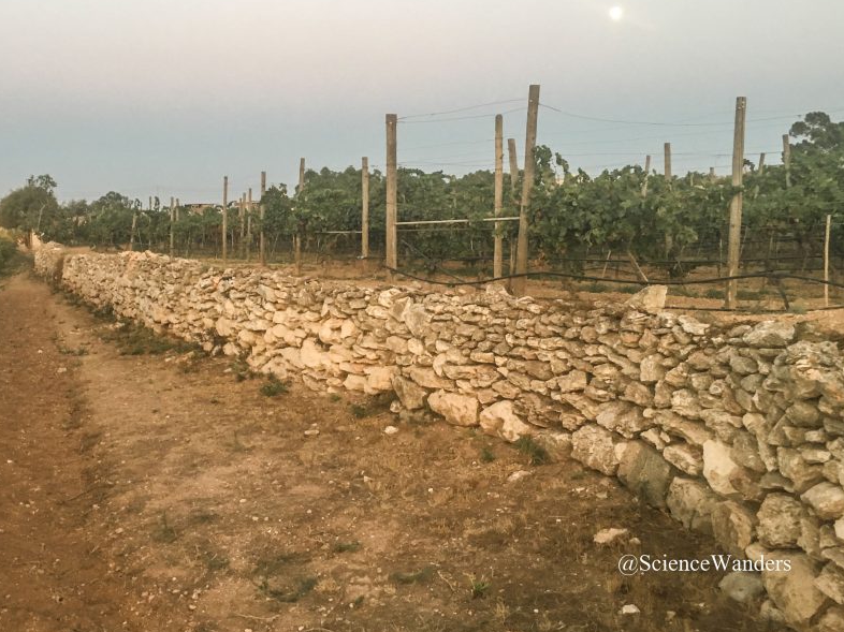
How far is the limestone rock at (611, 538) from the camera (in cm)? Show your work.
Opposite edges: (593, 539), (628, 534)
Physical size: about 23.8 cm
Size in pixels = sqrt((628 - 593)^2 + (539 - 534)^2) = 35 px
Focal length: about 690 px
Distance from the camera = focal length * physical size / size in pixels = 690 * 23.8 / 35 = 469.2 cm
